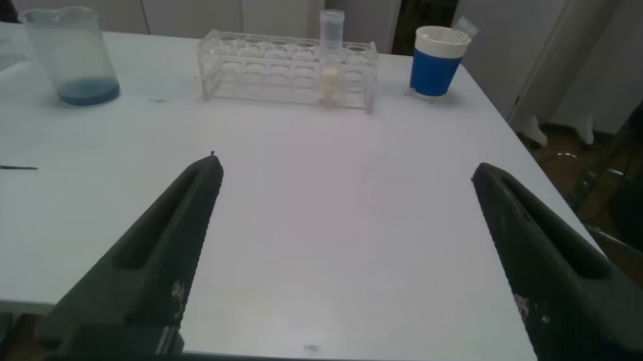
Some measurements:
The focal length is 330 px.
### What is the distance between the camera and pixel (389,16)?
45.0 inches

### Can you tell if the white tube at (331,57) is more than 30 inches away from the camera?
no

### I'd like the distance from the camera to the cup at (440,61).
18.5 inches

